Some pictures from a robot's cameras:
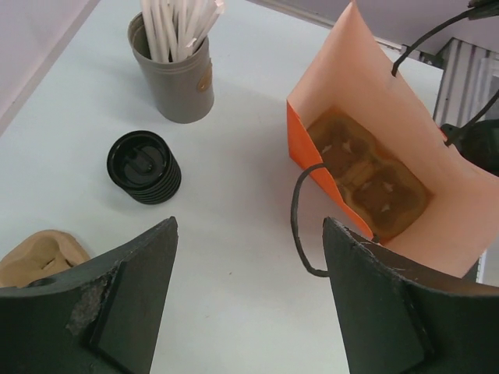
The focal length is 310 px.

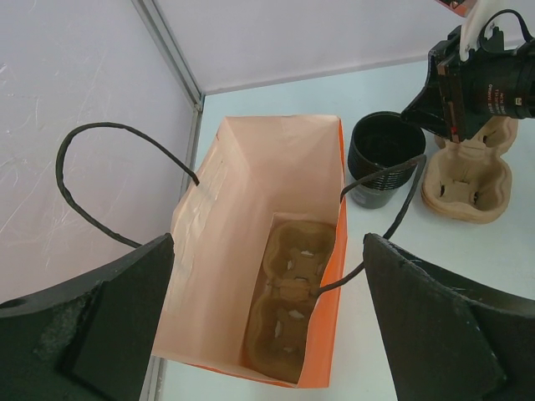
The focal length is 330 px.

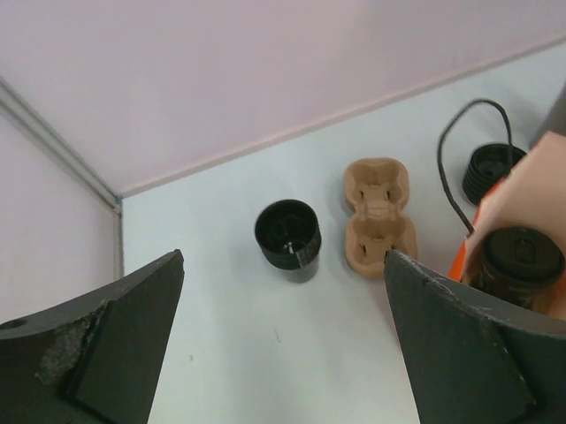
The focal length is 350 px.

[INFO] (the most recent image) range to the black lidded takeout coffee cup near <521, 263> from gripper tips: 380mm
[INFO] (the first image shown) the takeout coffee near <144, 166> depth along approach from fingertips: 225mm
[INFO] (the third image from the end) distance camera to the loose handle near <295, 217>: 503mm
